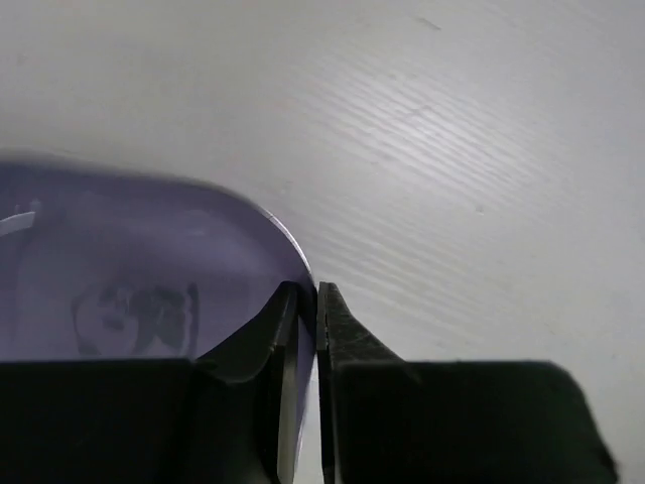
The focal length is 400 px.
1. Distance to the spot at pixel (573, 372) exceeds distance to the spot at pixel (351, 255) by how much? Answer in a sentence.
The distance from the camera to the spot at pixel (573, 372) minus the distance to the spot at pixel (351, 255) comes out to 1.3 inches.
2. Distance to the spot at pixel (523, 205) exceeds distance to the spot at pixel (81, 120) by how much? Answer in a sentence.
The distance from the camera to the spot at pixel (523, 205) minus the distance to the spot at pixel (81, 120) comes out to 1.5 inches.
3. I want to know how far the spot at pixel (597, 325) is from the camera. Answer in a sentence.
From the look of it, the spot at pixel (597, 325) is 7.9 inches from the camera.
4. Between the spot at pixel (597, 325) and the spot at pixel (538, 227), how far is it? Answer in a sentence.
The spot at pixel (597, 325) lies at a distance from the spot at pixel (538, 227) of about 2.6 inches.
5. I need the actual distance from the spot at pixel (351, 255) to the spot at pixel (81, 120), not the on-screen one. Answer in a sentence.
Going straight from the spot at pixel (351, 255) to the spot at pixel (81, 120) covers 4.5 inches.
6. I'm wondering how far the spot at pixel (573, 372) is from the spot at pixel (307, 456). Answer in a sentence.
A string stretched from the spot at pixel (307, 456) to the spot at pixel (573, 372) would measure 5.7 inches.
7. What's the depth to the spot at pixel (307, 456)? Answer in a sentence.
In camera coordinates, the spot at pixel (307, 456) has a depth of 7.4 inches.
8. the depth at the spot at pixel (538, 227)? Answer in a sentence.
From the viewpoint of this photo, the spot at pixel (538, 227) is 7.2 inches away.
